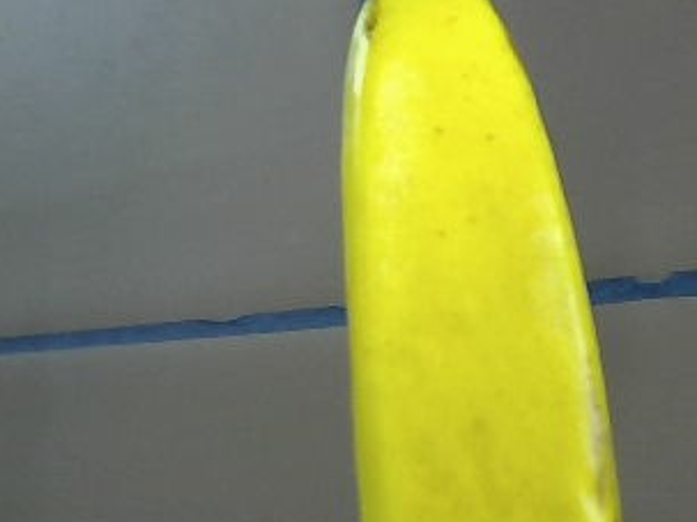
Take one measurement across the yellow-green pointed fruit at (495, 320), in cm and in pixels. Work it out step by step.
Physical size ≈ 3.1 cm
Opposite edges: (350, 333), (588, 313)
Size in pixels = √((588 - 350)² + (333 - 313)²) = 239 px
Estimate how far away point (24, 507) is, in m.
0.594
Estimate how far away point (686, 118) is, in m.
0.428
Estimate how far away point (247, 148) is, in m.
0.556
